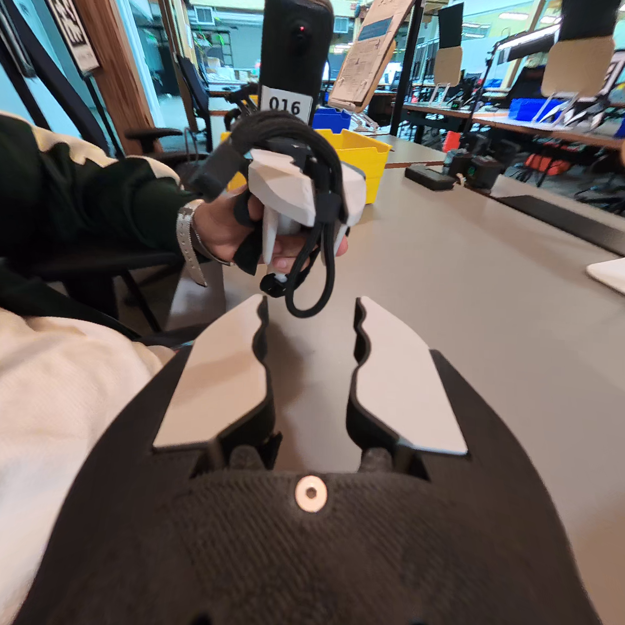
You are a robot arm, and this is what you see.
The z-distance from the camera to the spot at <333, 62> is 478 cm.
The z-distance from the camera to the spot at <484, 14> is 482 cm.
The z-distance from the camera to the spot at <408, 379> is 8 cm.
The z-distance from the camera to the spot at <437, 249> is 41 cm.
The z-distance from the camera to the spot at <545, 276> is 36 cm.
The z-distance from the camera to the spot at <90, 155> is 31 cm.
